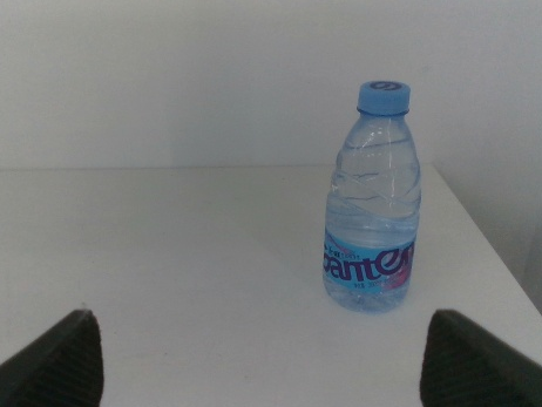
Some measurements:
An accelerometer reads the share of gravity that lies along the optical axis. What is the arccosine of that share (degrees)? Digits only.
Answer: 63
